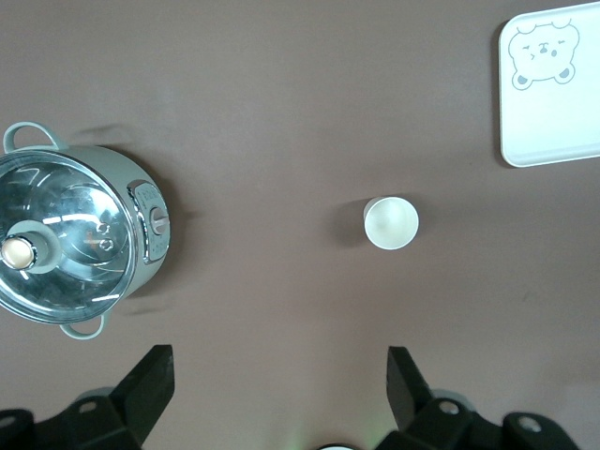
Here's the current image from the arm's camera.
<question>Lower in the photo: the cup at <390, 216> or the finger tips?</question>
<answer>the finger tips</answer>
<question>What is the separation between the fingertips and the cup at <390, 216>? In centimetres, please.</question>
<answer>39.7</answer>
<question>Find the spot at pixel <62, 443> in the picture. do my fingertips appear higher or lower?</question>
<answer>higher</answer>
